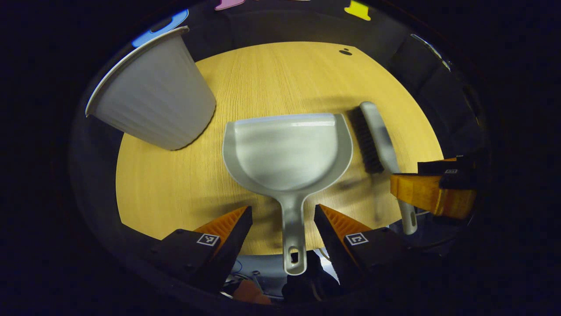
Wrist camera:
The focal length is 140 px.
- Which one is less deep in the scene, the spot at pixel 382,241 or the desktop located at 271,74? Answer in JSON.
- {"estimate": "spot at pixel 382,241"}
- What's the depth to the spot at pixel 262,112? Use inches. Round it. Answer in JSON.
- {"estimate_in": 10}
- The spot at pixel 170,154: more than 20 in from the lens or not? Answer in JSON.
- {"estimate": false}
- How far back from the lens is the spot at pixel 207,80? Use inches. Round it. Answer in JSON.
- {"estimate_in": 11}
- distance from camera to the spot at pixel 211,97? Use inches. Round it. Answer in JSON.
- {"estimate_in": 9}
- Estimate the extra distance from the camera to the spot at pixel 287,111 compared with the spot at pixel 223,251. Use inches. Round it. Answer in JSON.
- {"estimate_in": 7}
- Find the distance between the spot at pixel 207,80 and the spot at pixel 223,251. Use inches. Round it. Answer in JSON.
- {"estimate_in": 16}
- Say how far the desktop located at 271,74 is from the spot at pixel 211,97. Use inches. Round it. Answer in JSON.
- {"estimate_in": 6}
